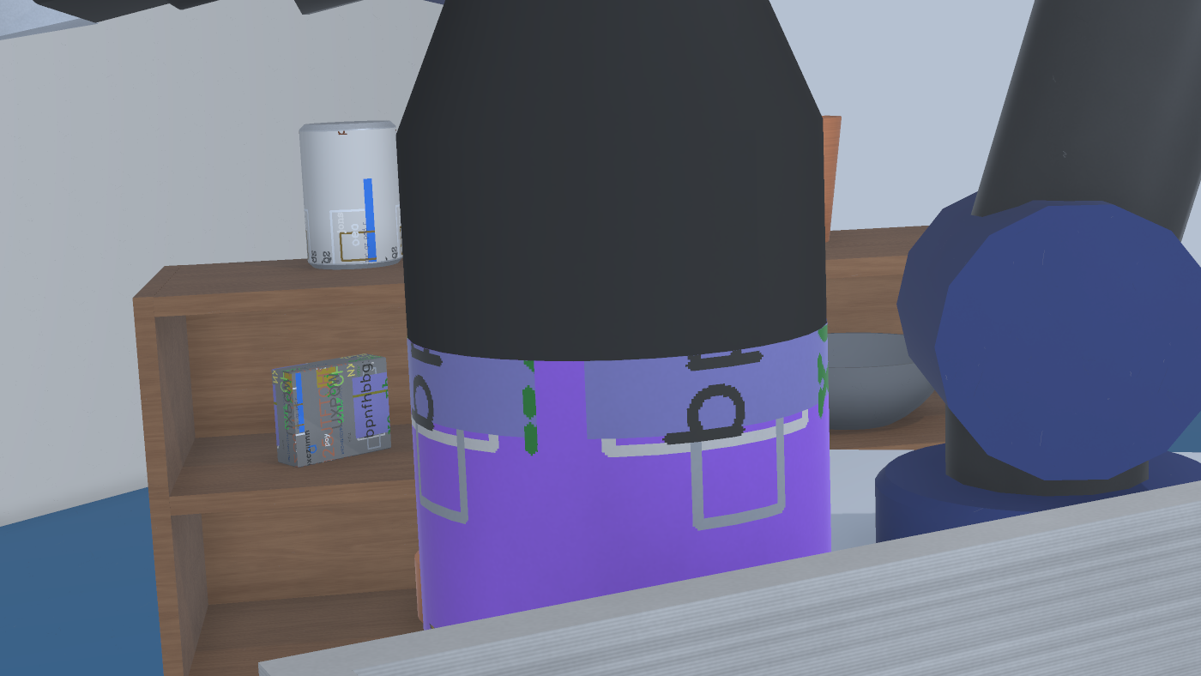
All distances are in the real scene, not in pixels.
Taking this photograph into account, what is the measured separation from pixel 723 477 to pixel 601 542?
0.02 m

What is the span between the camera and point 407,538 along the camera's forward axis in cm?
143.6

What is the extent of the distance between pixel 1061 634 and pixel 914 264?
1.360 ft

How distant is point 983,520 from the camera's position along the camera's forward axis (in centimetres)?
60.9

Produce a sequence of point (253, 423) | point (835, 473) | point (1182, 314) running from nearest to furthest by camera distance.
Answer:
point (1182, 314)
point (835, 473)
point (253, 423)

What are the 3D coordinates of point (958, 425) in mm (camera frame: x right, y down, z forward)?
(135, 33, 647)

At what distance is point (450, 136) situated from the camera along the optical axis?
0.28m

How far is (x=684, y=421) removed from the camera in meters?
0.28

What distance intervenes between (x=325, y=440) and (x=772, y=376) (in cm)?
103.6

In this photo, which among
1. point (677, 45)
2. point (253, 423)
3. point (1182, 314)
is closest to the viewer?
point (677, 45)

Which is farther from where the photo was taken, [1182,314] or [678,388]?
[1182,314]

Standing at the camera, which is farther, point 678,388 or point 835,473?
point 835,473

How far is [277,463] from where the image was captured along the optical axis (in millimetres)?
1294

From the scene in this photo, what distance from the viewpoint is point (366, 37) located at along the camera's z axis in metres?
4.16

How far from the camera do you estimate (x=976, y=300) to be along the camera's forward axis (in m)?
0.60

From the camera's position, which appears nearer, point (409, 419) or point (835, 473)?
point (835, 473)

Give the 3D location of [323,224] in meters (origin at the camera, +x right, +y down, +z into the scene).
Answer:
(-0.210, -0.086, 1.299)

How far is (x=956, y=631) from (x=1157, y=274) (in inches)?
14.14

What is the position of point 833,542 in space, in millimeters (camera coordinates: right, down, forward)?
(95, 84, 701)

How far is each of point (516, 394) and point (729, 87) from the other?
0.06 meters

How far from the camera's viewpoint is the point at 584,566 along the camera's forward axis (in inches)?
11.02

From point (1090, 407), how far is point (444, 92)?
0.38 meters

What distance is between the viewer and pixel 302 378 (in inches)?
50.07
